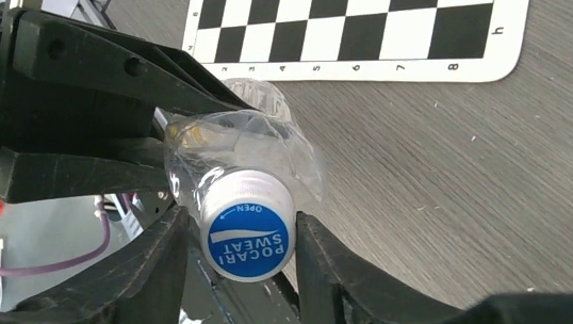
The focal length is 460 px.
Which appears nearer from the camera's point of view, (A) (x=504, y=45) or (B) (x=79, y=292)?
(B) (x=79, y=292)

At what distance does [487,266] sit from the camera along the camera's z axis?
286 millimetres

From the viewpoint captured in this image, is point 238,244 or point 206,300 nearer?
point 238,244

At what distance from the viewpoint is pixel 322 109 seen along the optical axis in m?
0.377

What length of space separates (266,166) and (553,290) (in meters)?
0.195

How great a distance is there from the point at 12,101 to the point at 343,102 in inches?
9.81

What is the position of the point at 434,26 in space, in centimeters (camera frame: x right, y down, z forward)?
(10.1, -9.4, 32.8)

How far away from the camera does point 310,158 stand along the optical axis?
0.189 meters

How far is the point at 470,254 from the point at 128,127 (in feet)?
0.710

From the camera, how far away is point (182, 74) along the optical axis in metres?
0.218

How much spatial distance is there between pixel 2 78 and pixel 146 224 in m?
0.341

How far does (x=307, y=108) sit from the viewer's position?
386 mm

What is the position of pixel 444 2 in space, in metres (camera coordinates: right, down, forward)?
(0.108, -0.109, 0.326)

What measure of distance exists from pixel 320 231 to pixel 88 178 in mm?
116

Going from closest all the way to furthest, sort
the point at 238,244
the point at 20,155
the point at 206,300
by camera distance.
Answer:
the point at 238,244, the point at 20,155, the point at 206,300

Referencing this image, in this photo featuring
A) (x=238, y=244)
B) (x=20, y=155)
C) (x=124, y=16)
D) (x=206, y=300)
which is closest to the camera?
(x=238, y=244)

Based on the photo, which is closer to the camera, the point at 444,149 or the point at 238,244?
the point at 238,244

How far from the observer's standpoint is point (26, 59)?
15.7 cm

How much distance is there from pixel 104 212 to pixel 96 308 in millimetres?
508

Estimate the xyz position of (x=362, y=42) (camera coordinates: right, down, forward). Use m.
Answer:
(0.058, -0.092, 0.361)

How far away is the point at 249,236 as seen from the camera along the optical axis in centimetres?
13.5

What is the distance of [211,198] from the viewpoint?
0.144 meters

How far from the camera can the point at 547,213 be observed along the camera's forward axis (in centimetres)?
27.1
